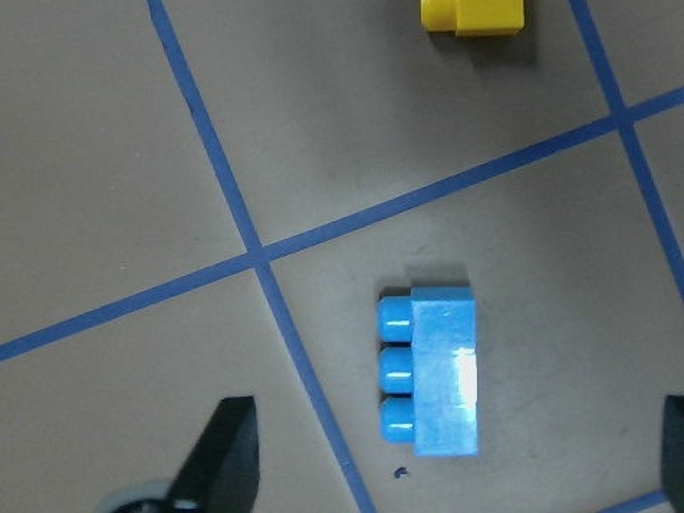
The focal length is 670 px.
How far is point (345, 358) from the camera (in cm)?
40.9
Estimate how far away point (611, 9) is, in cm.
39.2
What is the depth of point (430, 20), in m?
0.381
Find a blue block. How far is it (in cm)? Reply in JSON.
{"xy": [431, 372], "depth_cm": 39.1}
